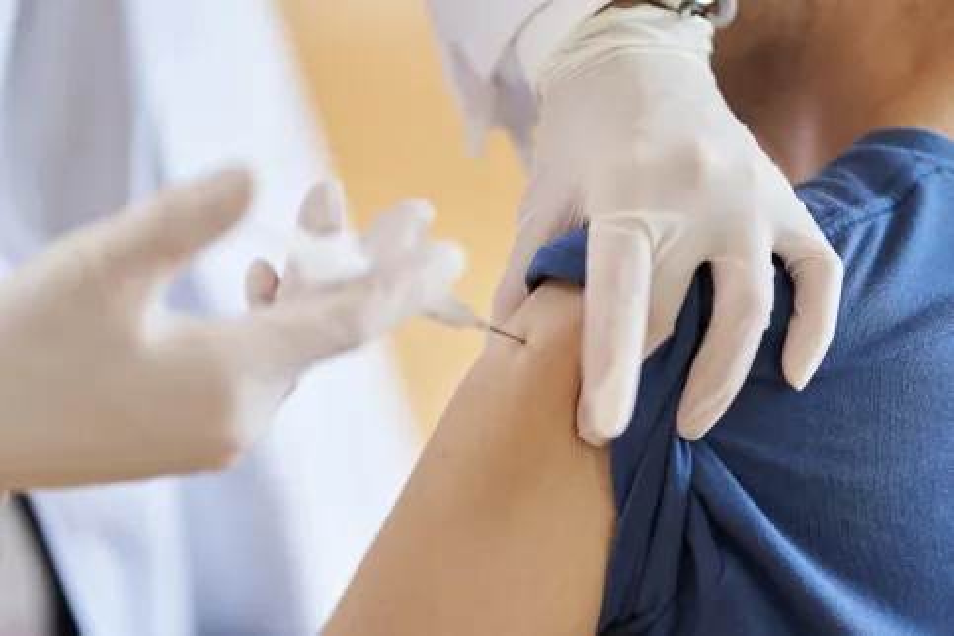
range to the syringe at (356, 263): 59 cm
